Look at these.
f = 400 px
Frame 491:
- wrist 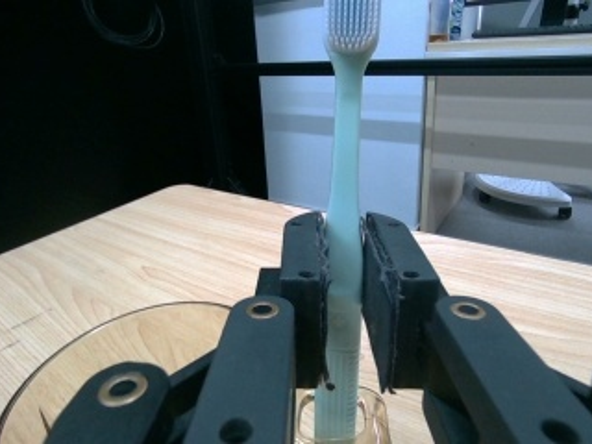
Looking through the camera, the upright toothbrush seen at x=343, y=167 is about 99 mm away.
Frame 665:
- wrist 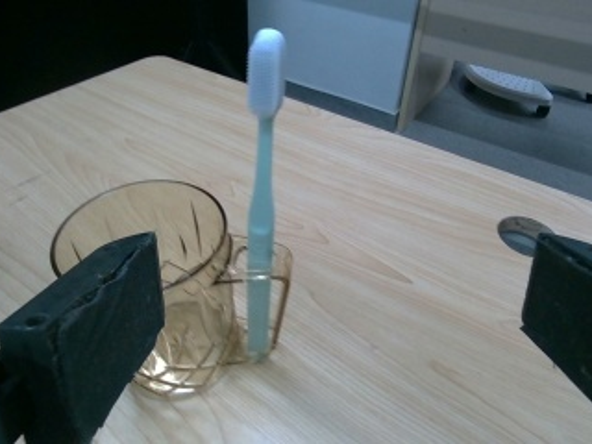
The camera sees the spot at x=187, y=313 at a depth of 188 mm.
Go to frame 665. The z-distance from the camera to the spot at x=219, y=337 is 216 mm.
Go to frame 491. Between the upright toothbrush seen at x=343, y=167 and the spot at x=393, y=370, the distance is 48 mm.
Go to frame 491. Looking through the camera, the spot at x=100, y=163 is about 1308 mm away.
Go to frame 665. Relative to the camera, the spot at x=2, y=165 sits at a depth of 395 mm.
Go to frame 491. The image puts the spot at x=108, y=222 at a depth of 483 mm.
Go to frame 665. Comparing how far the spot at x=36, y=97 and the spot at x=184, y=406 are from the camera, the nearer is the spot at x=184, y=406.
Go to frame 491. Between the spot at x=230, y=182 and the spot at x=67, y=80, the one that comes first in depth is the spot at x=67, y=80.
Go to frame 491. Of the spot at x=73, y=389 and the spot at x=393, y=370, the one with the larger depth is the spot at x=73, y=389.
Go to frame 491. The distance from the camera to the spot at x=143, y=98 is 1383 mm.
